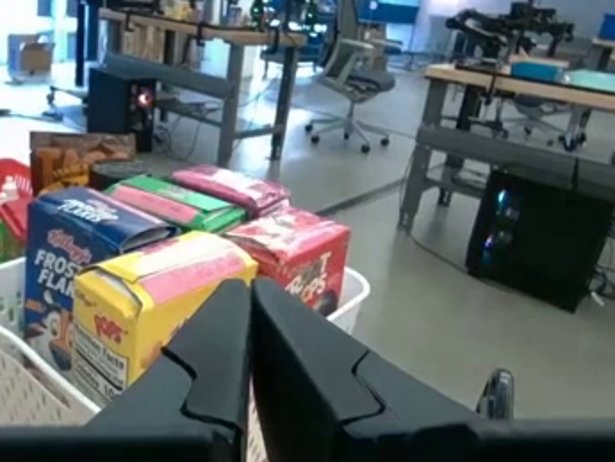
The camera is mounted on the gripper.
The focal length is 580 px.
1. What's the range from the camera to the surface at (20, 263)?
It's 29 centimetres away.
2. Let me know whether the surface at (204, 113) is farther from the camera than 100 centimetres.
yes
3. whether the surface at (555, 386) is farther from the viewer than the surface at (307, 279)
yes
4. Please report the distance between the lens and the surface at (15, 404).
Close to 25 centimetres.
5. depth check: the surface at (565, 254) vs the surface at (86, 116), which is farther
That would be the surface at (86, 116).
